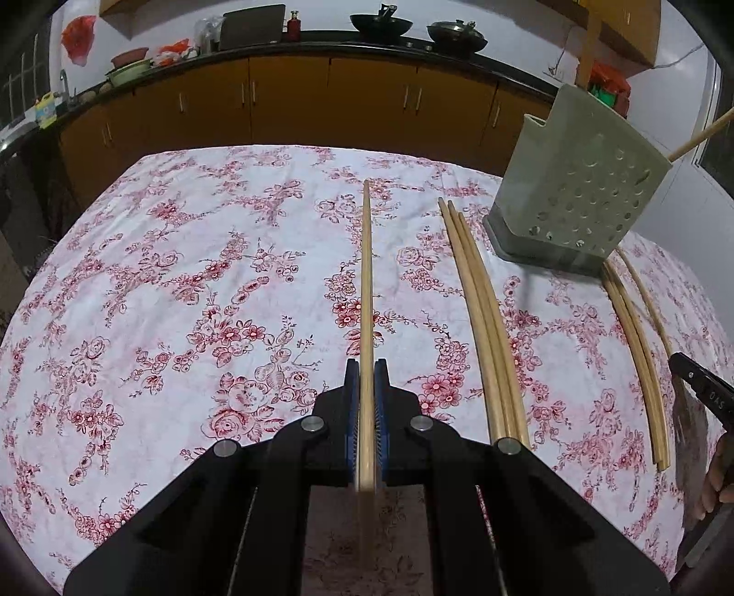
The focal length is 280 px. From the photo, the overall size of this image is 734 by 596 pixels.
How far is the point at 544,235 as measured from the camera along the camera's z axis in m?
0.184

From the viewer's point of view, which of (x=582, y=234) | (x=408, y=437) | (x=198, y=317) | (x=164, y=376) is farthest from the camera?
(x=582, y=234)

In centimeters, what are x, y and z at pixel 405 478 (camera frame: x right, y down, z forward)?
(1.0, 4.7, 6.3)

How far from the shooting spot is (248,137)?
46.31 inches

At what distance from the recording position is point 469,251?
0.195 meters

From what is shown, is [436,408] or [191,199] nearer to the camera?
[436,408]

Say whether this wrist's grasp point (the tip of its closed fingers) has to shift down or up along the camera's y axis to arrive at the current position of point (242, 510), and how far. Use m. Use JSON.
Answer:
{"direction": "down", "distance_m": 0.020}

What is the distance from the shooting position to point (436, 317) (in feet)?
0.521

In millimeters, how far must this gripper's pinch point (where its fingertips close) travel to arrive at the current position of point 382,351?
15

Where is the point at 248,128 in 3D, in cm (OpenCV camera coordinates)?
(-58.4, -84.5, 113.8)

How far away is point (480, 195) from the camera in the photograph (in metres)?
0.262

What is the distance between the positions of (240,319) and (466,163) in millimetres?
1438

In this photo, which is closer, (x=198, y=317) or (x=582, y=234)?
(x=198, y=317)

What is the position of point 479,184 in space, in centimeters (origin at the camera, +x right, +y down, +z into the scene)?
(12.7, -12.8, 28.2)

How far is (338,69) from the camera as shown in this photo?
3.059 feet

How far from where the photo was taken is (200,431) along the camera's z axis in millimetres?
101

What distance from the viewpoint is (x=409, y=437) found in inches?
2.87

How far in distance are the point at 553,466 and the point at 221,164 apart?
1.237 ft

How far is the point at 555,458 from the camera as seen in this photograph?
107 millimetres

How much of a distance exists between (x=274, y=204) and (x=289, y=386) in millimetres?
150

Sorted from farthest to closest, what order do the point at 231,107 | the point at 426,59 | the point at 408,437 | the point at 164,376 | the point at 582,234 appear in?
the point at 231,107
the point at 426,59
the point at 582,234
the point at 164,376
the point at 408,437

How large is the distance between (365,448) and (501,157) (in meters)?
1.527

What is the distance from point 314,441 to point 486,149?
4.910ft

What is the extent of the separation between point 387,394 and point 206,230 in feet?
0.580

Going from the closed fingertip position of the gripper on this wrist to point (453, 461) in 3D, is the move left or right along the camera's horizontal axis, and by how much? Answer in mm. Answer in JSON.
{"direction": "right", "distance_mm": 22}

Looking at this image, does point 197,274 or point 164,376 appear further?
point 197,274

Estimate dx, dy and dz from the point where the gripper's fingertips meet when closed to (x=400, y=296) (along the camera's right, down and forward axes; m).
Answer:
(0.020, -0.036, 0.035)
